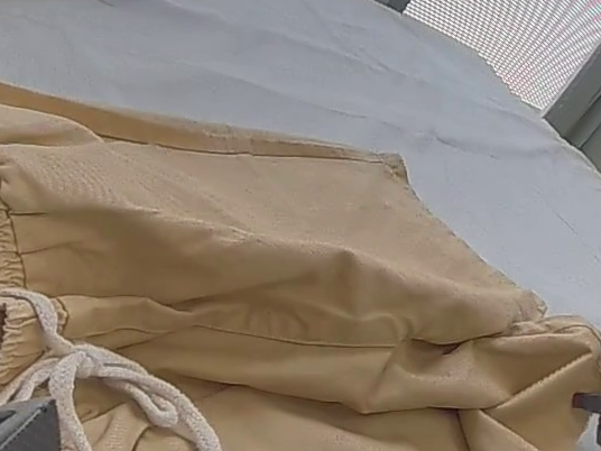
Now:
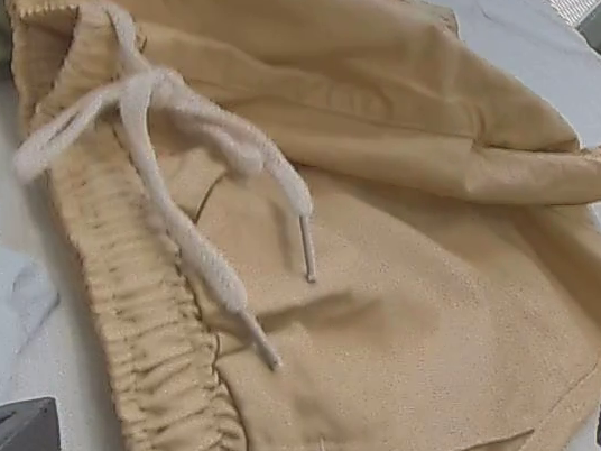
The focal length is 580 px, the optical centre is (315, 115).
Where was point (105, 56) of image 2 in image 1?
[34, 340]
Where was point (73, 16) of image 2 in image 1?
[2, 310]
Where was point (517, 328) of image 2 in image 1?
out of view
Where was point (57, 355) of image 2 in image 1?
out of view
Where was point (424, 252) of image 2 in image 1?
out of view
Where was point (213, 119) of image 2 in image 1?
[133, 380]
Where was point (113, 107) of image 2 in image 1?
[45, 385]
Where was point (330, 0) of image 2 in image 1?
[238, 246]
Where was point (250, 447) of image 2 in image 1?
out of view
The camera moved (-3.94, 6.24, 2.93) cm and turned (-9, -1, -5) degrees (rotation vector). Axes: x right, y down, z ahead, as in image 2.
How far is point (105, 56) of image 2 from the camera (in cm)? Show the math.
Match in image 1: (34, 340)
Lens distortion: too large to triangulate
Depth: about 17.7 cm
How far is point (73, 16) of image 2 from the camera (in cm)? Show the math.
Match in image 1: (2, 310)
Lens distortion: too large to triangulate
Depth: about 17.7 cm
